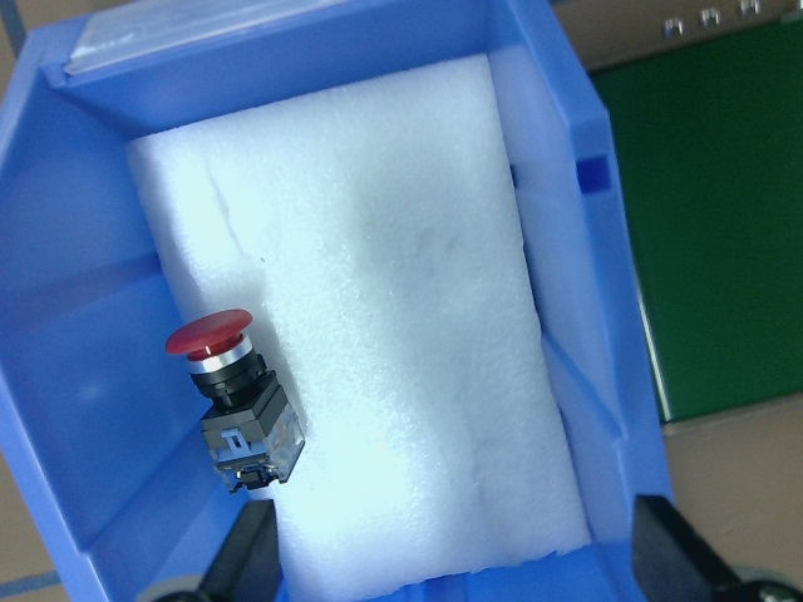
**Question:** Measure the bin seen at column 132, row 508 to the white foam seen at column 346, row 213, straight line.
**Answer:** 5.8 in

